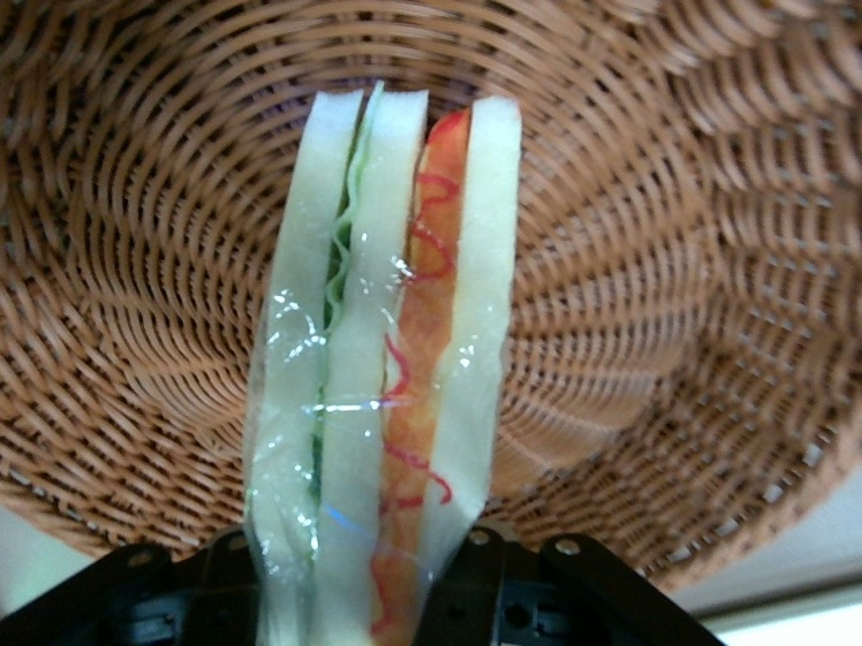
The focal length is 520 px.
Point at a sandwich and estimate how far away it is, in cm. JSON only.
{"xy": [375, 382], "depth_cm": 10.6}
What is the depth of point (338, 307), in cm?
10.8
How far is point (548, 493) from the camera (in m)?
0.23
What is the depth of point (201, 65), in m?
0.14
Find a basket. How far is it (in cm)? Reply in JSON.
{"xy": [680, 411], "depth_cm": 19.2}
